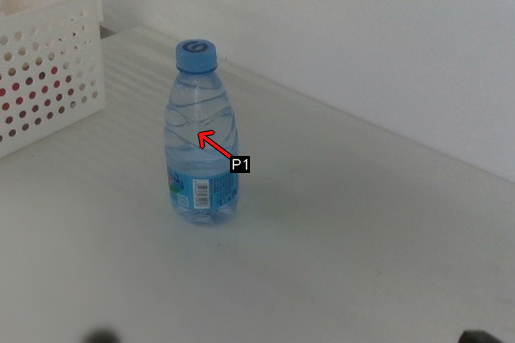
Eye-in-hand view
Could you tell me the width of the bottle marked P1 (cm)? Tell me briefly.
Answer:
roughly 6.2 cm
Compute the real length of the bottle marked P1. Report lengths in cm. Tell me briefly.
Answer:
16.7 cm.
